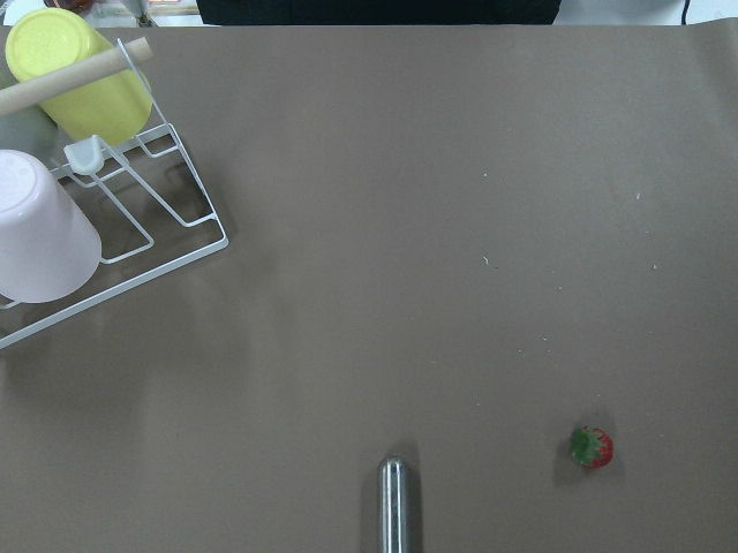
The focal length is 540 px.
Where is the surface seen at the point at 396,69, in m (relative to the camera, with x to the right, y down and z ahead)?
(0.027, -0.214, 0.545)

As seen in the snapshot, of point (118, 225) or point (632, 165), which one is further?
point (632, 165)

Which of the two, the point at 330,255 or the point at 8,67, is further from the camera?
the point at 330,255

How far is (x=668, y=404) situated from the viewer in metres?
0.45

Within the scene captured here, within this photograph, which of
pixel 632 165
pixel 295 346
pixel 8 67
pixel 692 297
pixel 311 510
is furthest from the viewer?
pixel 632 165

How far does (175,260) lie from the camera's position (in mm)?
459

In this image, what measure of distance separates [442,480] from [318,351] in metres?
0.14

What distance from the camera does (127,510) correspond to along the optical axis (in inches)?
15.94

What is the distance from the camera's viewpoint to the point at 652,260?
1.613 feet

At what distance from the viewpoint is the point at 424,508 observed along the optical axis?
0.42 metres

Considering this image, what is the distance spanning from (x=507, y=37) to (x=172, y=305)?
1.421 feet

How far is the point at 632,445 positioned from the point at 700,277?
0.560 feet

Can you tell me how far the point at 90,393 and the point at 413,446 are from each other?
0.862 feet

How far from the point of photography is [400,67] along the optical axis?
0.55m

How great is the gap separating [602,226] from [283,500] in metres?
0.37

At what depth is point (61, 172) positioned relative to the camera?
18.79 inches

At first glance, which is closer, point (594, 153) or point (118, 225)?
point (118, 225)

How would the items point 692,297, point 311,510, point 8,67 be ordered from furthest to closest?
point 692,297, point 311,510, point 8,67

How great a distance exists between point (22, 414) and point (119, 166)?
0.23 m

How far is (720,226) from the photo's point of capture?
50.7 centimetres

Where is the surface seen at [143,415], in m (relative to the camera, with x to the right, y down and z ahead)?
(-0.180, 0.108, 0.427)

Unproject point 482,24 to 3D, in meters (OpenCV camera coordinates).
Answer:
(0.131, -0.297, 0.623)

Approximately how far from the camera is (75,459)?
0.41 m
